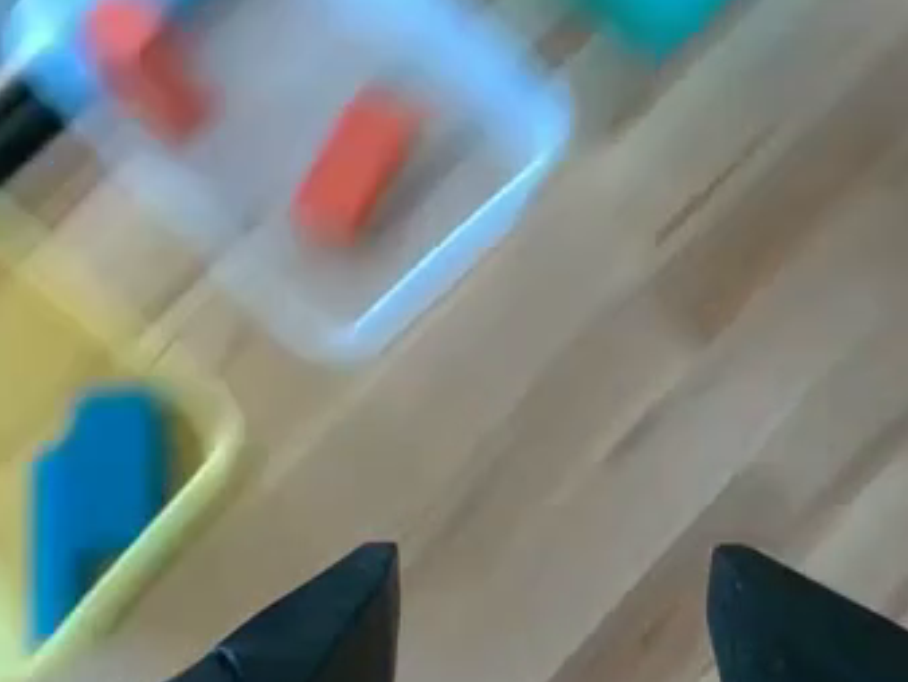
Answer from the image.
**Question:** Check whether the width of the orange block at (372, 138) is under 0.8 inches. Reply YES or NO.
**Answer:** NO.

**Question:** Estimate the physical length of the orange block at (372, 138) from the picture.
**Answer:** 2.8 inches.

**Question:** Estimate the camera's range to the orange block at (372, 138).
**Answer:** 14.3 inches.

